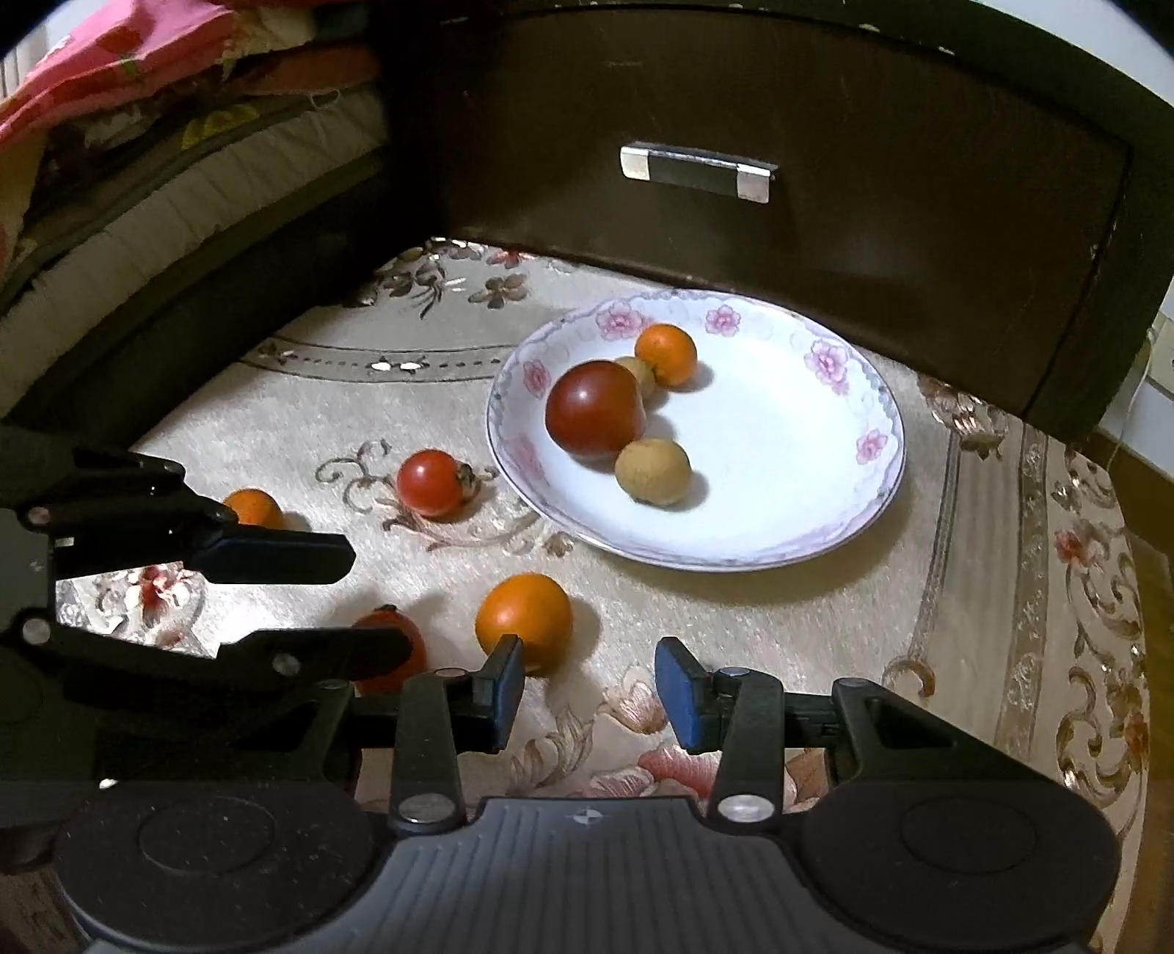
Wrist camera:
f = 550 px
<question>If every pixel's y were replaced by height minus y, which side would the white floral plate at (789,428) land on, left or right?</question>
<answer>right</answer>
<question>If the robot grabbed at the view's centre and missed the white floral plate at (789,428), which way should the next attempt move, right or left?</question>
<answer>right</answer>
